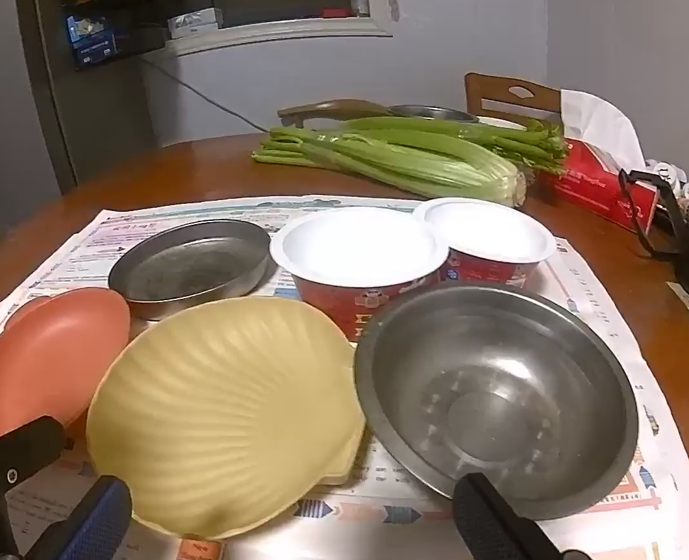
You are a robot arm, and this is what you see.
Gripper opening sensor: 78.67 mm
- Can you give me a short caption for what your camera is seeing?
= Assorted empty dishes and bowls sit on a paper-covered wooden table, with a bunch of celery behind them.
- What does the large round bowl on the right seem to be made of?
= Shiny metal
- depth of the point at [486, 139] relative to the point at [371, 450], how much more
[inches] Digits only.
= 11.7
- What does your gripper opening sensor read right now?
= My gripper opening sensor reads 78.67 mm.
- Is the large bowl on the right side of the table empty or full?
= The bowl is empty.
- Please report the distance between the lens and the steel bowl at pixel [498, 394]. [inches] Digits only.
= 8.3
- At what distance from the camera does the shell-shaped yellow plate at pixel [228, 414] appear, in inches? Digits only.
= 7.7
